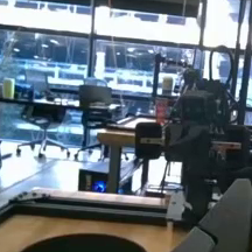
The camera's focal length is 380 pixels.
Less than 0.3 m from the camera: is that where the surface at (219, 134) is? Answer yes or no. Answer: No.
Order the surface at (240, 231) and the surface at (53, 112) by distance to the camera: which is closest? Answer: In this photo, of the surface at (240, 231) and the surface at (53, 112), the one closer to the camera is the surface at (240, 231).
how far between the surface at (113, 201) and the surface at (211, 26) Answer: The real-world distance between the surface at (113, 201) and the surface at (211, 26) is approximately 3.97 m.
